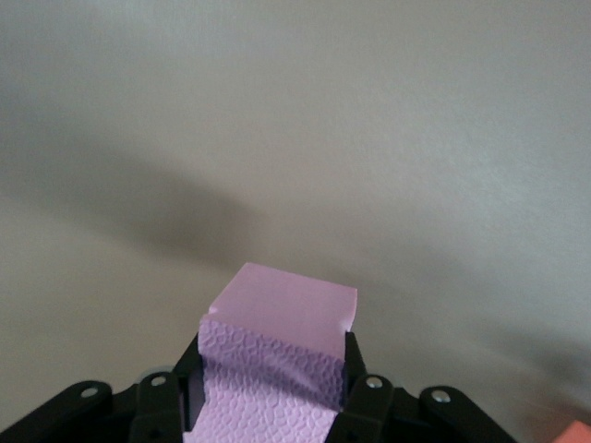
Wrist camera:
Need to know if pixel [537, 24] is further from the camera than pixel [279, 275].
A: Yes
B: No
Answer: A
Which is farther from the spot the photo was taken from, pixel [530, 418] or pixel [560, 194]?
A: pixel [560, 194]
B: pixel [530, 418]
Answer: B
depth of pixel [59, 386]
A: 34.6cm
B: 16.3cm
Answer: A
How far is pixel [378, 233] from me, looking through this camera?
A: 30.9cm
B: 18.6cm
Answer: A
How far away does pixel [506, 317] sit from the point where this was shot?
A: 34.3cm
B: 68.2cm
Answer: A
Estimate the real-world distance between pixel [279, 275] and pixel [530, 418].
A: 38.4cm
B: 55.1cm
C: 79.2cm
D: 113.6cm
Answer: A
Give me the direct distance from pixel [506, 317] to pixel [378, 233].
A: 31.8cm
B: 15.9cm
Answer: B
